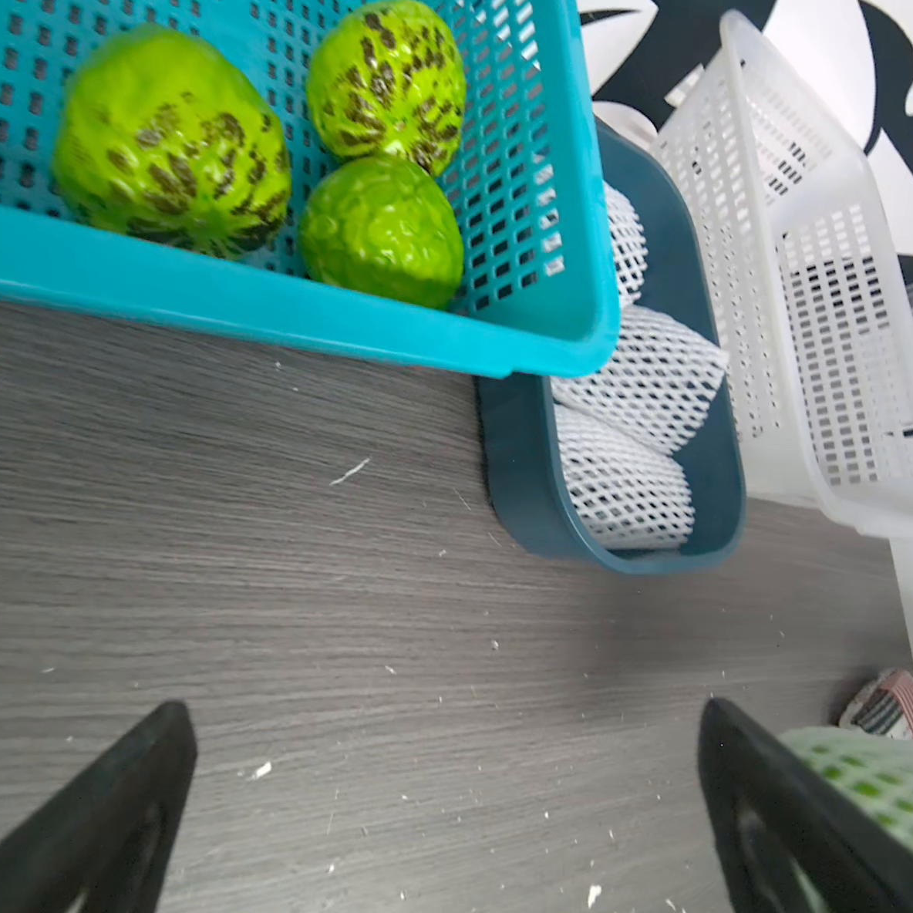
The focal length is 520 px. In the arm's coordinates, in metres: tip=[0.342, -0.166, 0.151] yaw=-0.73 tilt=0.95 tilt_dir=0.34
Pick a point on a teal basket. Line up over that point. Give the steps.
Teal basket: pixel (242, 313)
Where the gripper would land: (242, 677)
Gap right in the picture ≈ -0.037 m
Gap up in the picture ≈ 0.084 m
Picture right, in the arm's axes = (cos(yaw), sin(yaw)) = (cos(-0.73), sin(-0.73)) = (0.745, -0.667)
Picture up, in the arm's axes = (-sin(yaw), cos(yaw)) = (0.667, 0.745)
Move = gap right × picture right + gap up × picture up = -0.037 × (0.745, -0.667) + 0.084 × (0.667, 0.745) = (0.028, 0.087) m
Target = tip + move = (0.342, -0.166) + (0.028, 0.087) = (0.370, -0.079) m
Length of the move = √(0.028² + 0.087²) = 0.091 m
Lined up to begin with (within 0.02 m)? 0.091 ≥ 0.02, so no
